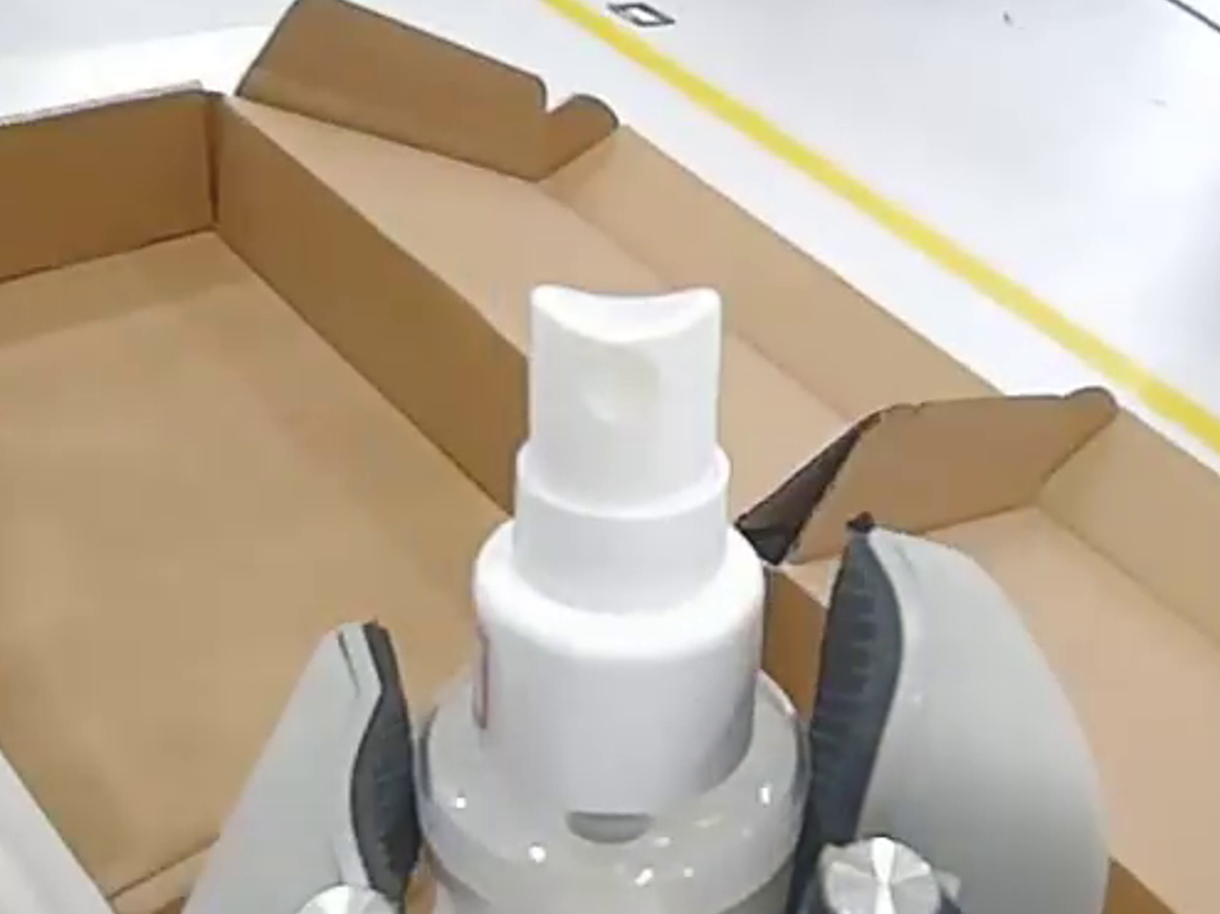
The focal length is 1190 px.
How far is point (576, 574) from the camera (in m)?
0.10
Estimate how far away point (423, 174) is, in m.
0.54
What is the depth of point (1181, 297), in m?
2.00
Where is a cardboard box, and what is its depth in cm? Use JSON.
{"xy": [151, 394], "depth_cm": 45.3}
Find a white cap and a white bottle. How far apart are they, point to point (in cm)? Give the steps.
White cap: at (623, 584), depth ≈ 9.8 cm
White bottle: at (611, 784), depth ≈ 10.5 cm
Offset across the image ≈ 1.7 cm
Depth offset = 10.5 - 9.8 = 0.7 cm
Total distance = sqrt(offset across the image^2 + depth offset^2) = sqrt(1.7^2 + 0.7^2) = 1.8 cm
